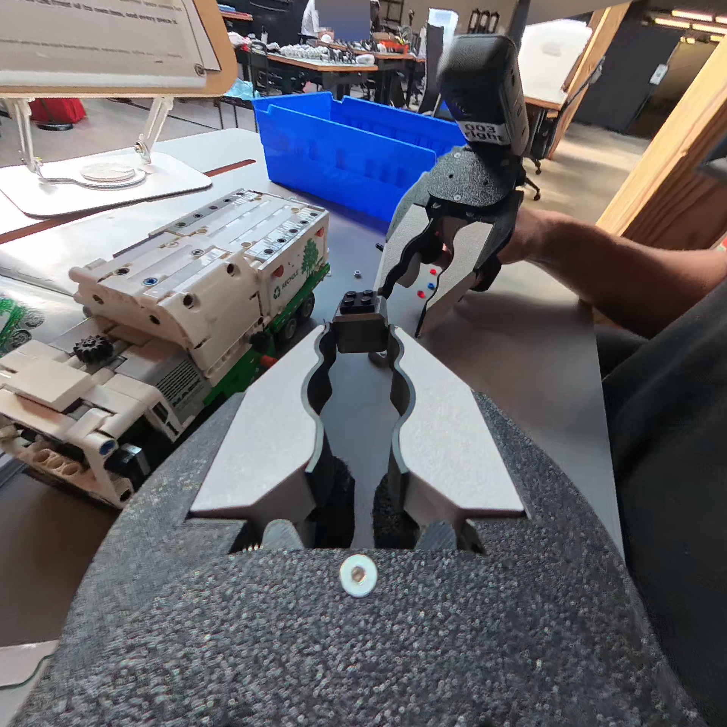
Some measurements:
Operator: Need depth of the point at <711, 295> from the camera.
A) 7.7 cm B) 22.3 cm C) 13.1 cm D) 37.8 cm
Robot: B) 22.3 cm
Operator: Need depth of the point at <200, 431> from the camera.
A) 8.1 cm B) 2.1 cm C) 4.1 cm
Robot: A) 8.1 cm
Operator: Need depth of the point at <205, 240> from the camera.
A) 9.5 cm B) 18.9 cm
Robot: B) 18.9 cm
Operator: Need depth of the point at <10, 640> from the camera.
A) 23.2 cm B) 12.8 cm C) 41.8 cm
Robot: B) 12.8 cm
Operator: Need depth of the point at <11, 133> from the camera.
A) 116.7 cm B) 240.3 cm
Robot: B) 240.3 cm
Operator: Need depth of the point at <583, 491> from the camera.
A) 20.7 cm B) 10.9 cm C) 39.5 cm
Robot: A) 20.7 cm
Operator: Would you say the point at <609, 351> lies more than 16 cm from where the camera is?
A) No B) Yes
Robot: B) Yes
